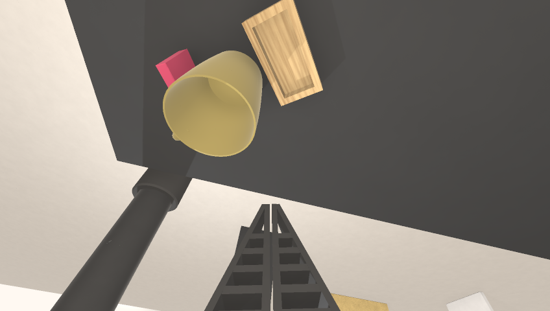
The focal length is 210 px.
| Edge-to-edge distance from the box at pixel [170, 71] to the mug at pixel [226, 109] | 0.3 inches |
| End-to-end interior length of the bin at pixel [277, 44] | 3.3 inches |
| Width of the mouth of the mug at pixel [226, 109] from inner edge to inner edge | 3.2 inches |
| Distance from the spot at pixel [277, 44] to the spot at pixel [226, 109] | 4.0 inches |
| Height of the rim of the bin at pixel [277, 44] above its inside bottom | 0.5 inches |
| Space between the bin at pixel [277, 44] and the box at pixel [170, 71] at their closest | 3.1 inches |
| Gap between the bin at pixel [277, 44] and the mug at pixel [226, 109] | 0.3 inches |
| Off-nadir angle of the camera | 40 deg |
